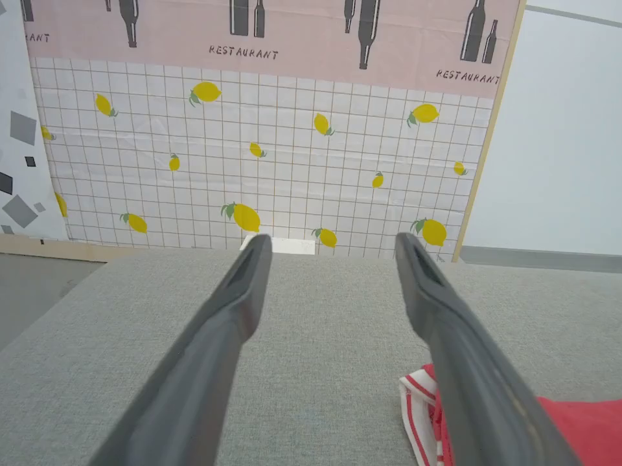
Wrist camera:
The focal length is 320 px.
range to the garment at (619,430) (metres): 0.207
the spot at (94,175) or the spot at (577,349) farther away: spot at (94,175)
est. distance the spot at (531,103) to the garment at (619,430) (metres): 1.106
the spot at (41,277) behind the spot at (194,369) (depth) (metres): 0.921
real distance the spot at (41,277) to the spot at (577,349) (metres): 1.304
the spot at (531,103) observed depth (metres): 0.999
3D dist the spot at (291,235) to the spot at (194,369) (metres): 0.949
